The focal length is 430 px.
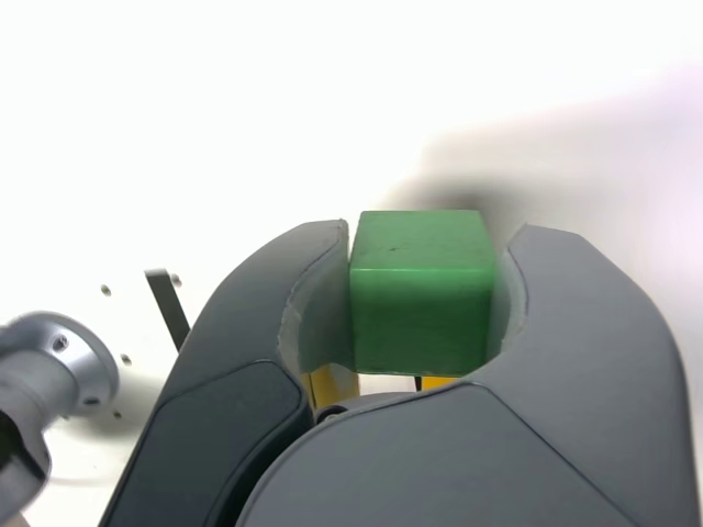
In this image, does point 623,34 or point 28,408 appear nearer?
point 623,34

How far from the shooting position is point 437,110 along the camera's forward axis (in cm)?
24.9

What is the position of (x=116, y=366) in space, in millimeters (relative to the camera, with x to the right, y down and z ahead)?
(-201, 89, 369)

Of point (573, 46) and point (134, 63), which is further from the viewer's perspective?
point (134, 63)

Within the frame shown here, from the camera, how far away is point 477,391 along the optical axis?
0.062 meters

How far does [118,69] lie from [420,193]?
0.205m

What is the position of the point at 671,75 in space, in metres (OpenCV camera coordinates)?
(0.171, -0.100, 0.225)

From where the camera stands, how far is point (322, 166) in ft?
0.895

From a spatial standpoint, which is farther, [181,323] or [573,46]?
[181,323]

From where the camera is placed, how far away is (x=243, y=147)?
0.903 ft

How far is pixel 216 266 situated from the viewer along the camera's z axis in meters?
0.314

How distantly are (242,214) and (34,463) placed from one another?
9.45 inches

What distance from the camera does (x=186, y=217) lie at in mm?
302

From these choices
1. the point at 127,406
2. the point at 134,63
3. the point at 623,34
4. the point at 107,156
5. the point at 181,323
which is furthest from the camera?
the point at 127,406

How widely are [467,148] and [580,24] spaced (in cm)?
8.3

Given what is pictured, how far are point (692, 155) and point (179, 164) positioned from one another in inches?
12.23

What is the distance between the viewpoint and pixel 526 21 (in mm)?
225

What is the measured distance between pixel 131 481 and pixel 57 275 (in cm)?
34.4

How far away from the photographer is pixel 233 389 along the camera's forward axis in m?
0.072

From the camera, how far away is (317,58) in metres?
0.247

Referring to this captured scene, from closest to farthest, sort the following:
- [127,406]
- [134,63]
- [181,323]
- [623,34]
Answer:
1. [623,34]
2. [134,63]
3. [181,323]
4. [127,406]

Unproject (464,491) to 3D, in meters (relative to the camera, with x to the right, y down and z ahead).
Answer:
(0.014, 0.027, 0.051)

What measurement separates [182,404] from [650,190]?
11.06 inches
